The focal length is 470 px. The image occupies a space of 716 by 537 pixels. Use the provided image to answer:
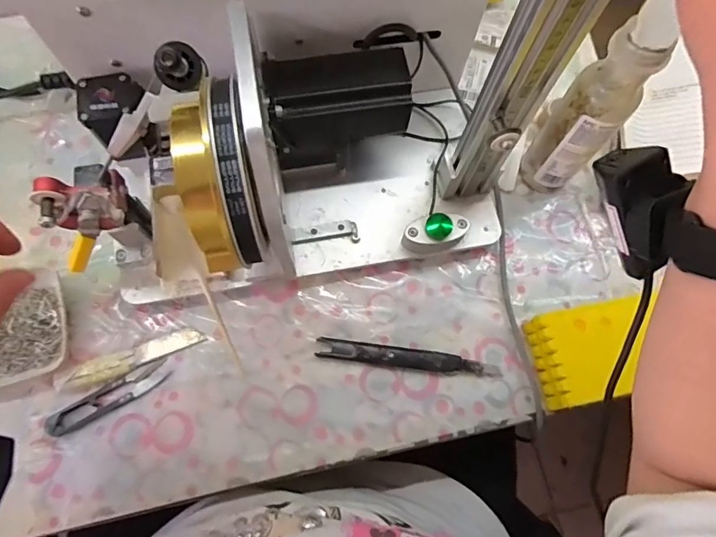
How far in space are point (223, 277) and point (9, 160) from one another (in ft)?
0.839

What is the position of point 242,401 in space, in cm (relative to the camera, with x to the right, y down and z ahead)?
(-10.0, 11.5, 40.9)

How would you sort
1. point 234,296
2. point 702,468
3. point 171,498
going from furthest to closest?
point 234,296 → point 171,498 → point 702,468

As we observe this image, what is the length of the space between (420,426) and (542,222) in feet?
0.761

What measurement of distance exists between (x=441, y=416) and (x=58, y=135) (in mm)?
469

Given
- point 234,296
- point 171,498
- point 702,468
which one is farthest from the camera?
point 234,296

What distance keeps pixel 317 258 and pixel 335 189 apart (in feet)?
0.232

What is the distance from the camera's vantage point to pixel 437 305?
1.453 ft

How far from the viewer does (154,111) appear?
293 mm

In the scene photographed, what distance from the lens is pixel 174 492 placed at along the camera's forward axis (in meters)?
0.384

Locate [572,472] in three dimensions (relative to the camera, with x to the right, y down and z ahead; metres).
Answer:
(0.176, 0.168, 0.390)

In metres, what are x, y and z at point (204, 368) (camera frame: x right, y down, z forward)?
(-0.133, 0.087, 0.411)

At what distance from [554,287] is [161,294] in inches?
14.33

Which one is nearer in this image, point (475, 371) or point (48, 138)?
point (475, 371)

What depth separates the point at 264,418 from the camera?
0.405 meters

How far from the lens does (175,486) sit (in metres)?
0.386

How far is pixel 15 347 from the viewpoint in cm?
40.1

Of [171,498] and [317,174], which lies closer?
[171,498]

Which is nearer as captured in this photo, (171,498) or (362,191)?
(171,498)

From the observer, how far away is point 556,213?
18.60 inches

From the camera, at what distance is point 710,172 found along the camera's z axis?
8.00 inches

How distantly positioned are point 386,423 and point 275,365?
113 mm

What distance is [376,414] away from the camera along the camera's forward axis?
41.2 cm
